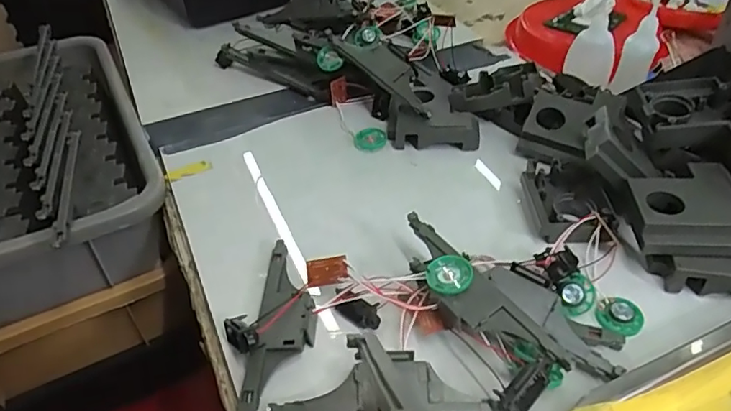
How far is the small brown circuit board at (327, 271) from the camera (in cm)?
36.9
